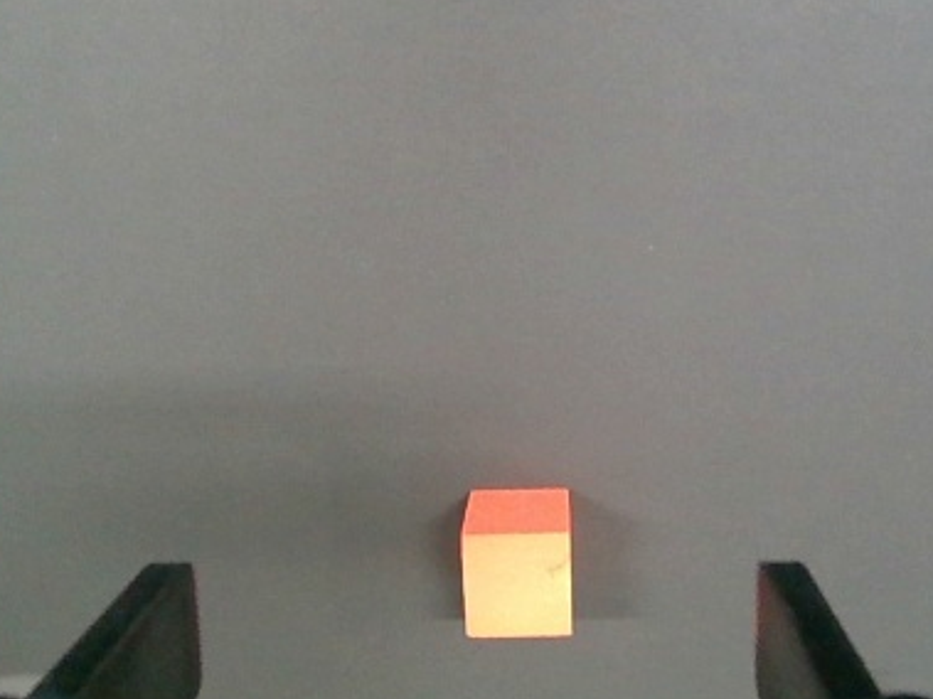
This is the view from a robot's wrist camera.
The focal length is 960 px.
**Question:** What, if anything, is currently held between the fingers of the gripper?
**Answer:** Nothing is being held.

**Question:** I'm about to grab the orange block at (x=518, y=564). How wide is it? Reply in plain English.
**Answer:** 62 mm, roughly.

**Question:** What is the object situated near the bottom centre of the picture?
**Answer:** An orange block.

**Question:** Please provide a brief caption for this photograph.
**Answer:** Open gripper above a block on a grey surface

